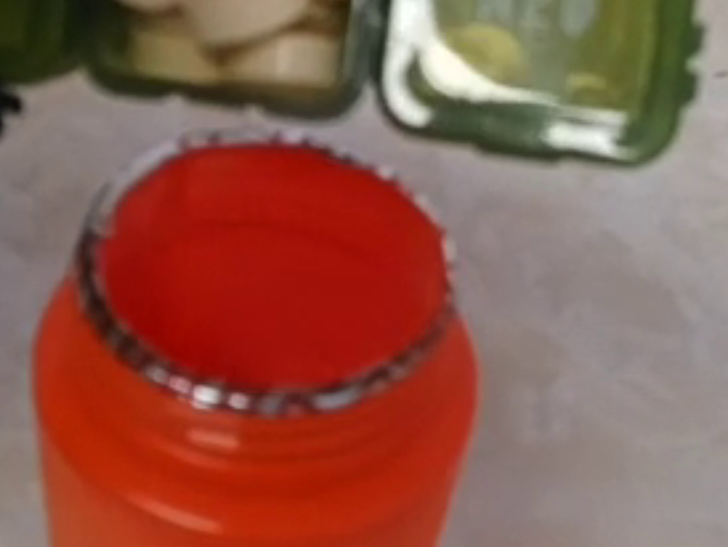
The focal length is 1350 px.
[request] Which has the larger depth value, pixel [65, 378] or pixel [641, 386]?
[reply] pixel [641, 386]
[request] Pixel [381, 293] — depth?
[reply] approximately 14.6 cm
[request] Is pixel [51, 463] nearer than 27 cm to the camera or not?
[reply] yes
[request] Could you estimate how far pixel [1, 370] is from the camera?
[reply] approximately 25.8 cm
